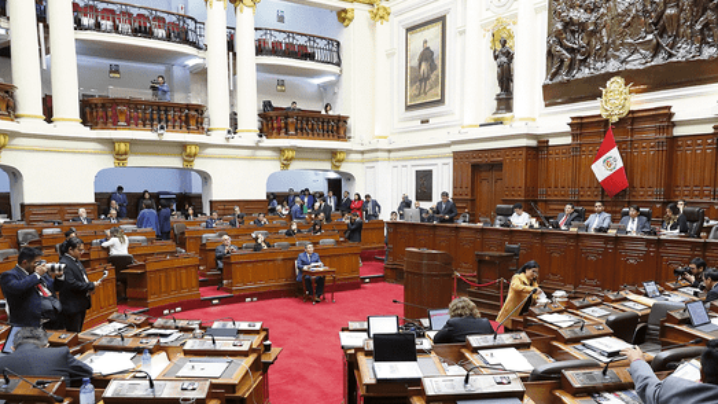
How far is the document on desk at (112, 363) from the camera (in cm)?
372.9
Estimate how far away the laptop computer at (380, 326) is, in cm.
439.1
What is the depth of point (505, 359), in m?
3.678
